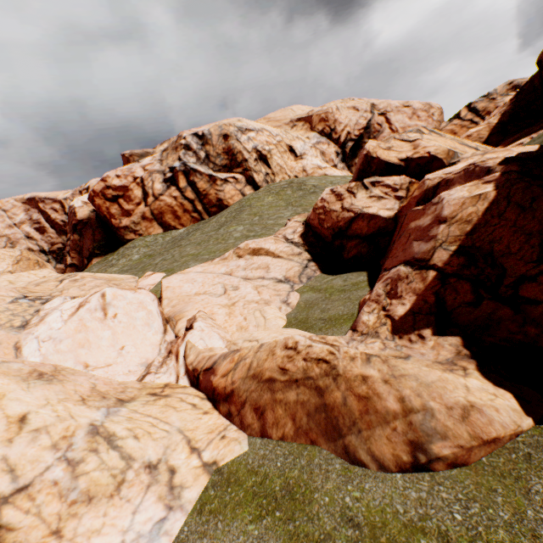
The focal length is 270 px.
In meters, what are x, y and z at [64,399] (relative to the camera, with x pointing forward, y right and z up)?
(6.07, -4.62, -2.85)

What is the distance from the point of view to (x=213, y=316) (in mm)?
11359

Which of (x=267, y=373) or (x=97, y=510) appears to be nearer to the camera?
(x=97, y=510)

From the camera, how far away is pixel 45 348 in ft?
27.8

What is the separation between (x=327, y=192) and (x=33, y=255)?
122ft

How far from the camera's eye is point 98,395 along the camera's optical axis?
6.66 metres

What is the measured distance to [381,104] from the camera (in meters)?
56.2

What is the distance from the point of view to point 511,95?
156ft

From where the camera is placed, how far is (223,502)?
5.12m

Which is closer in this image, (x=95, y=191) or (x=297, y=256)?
(x=297, y=256)

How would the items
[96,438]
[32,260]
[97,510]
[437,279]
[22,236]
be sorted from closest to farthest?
[97,510], [96,438], [437,279], [32,260], [22,236]

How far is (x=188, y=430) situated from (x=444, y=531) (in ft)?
17.0

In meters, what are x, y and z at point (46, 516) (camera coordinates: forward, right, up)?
(4.48, -3.72, -4.04)

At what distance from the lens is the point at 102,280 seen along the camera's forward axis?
20.5 m

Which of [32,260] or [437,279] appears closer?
[437,279]

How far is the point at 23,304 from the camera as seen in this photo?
390 inches

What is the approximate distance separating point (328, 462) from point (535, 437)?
318 centimetres

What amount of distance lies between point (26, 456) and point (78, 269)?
52117 millimetres

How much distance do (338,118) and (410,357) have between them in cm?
5812

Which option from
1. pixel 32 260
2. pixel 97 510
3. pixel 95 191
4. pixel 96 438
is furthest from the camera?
pixel 95 191

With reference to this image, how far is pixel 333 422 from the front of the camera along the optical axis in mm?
5344

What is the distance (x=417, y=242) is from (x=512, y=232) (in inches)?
97.5

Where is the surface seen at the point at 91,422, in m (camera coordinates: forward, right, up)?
(5.63, -3.74, -3.14)
